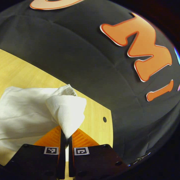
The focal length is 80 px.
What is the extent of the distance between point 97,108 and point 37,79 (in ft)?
1.607

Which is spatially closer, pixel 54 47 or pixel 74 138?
pixel 74 138

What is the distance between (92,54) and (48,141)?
1.144ft

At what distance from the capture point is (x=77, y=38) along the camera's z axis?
0.254m

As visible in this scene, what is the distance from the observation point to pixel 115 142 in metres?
0.725

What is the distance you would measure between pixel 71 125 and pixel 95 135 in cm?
47.3

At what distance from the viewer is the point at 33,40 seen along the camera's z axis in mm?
242

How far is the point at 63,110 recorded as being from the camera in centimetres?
11.8

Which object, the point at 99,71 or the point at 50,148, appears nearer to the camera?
the point at 50,148

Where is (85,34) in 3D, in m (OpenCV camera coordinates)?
(0.003, -0.240, 0.237)

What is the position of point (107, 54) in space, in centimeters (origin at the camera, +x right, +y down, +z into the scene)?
(8.3, -16.6, 30.4)

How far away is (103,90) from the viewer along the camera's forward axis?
491mm

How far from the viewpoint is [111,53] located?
29.8 centimetres

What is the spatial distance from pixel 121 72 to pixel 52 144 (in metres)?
0.399

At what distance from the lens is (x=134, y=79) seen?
15.37 inches

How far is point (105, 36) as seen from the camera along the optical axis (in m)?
0.236

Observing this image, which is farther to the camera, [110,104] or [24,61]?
[110,104]
